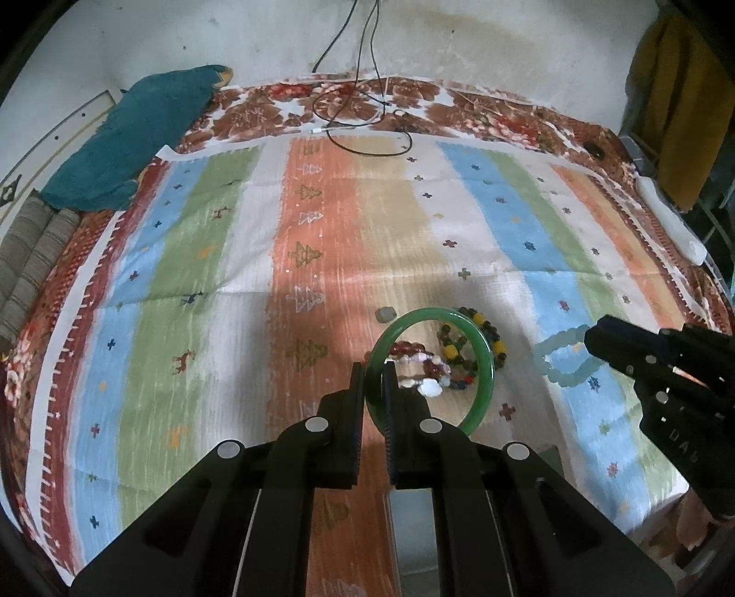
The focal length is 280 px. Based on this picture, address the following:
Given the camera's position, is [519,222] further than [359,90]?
No

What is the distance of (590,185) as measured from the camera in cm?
57.8

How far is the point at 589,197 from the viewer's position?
53.0 cm

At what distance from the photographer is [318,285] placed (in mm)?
311

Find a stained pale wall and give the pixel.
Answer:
(483, 41)

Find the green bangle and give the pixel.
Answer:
(483, 362)

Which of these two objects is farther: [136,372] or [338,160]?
[338,160]

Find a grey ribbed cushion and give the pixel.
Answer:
(32,266)

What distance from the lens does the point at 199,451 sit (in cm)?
19.5

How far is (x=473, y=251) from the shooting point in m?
0.360

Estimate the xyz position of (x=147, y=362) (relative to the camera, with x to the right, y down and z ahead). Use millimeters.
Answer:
(-250, 66, 236)

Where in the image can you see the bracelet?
(567, 362)

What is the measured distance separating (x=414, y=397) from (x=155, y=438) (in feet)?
0.871

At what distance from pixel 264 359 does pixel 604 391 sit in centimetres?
40.1

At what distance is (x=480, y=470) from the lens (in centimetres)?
6.3

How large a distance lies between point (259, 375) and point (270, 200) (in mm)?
271

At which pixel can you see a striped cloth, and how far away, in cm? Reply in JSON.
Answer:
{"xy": [348, 220], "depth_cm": 37.5}

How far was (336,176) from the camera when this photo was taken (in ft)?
1.429

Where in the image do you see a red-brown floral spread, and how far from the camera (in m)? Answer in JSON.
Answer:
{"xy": [483, 120], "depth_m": 0.654}

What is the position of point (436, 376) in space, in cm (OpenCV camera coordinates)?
(6.1, 7.0, 25.9)

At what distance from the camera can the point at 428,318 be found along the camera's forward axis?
0.137m

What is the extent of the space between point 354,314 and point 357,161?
316 millimetres
